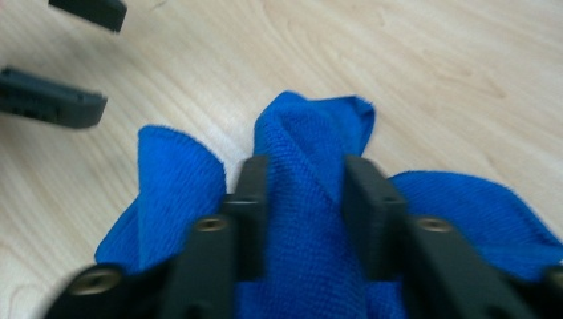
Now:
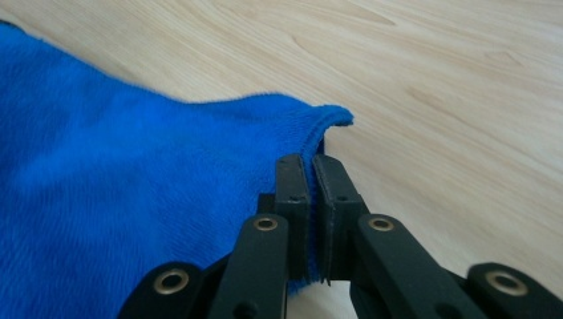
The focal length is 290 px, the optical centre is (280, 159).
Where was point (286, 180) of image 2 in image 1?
on the gripper
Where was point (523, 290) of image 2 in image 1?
on the gripper
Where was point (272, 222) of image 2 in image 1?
on the gripper
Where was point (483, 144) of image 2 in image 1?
out of view
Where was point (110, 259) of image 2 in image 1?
out of view
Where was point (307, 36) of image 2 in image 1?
[506, 159]
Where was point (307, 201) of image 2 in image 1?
on the gripper
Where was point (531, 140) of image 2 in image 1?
out of view
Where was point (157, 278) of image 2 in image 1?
on the gripper
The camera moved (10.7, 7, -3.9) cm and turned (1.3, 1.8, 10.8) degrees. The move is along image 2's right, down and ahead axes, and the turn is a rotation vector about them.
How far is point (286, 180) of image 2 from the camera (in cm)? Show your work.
In image 1: it moves with the camera, so can't triangulate
Depth by eye ~ 8.7 cm
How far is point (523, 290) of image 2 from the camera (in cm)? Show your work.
In image 1: it moves with the camera, so can't triangulate
Depth by eye ~ 5.2 cm
